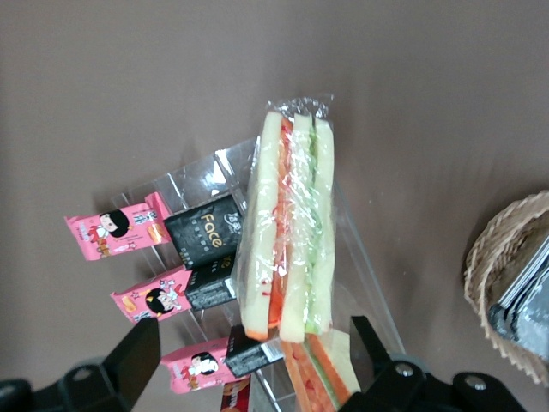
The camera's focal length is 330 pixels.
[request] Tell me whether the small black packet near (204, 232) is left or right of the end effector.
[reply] left
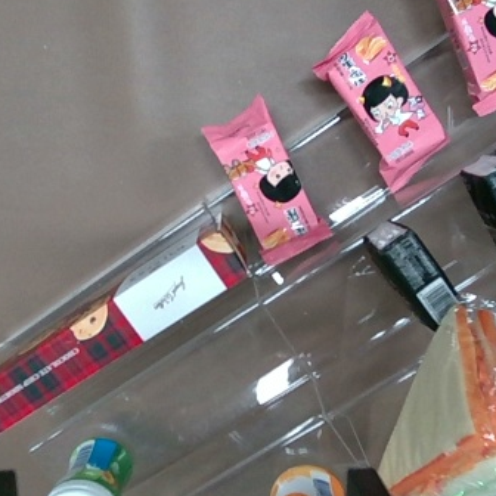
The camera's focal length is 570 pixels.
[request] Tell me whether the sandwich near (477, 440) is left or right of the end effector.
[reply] right
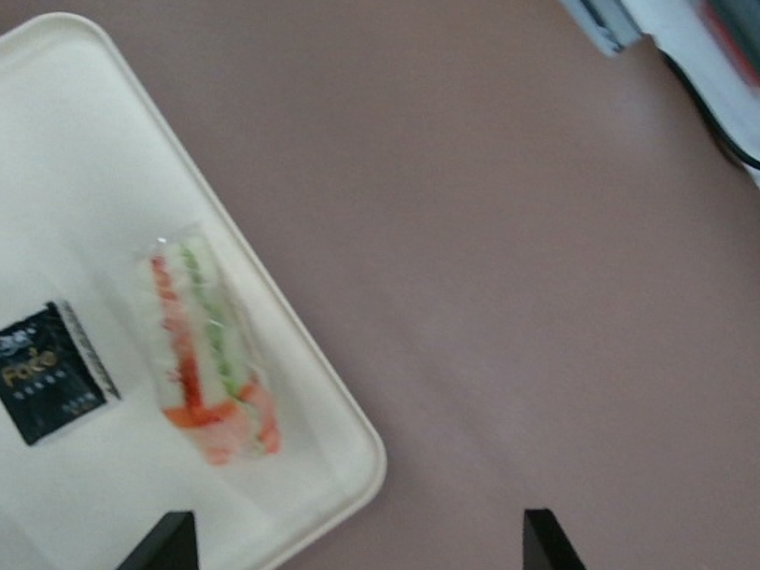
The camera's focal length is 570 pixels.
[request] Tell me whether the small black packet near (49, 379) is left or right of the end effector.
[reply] left
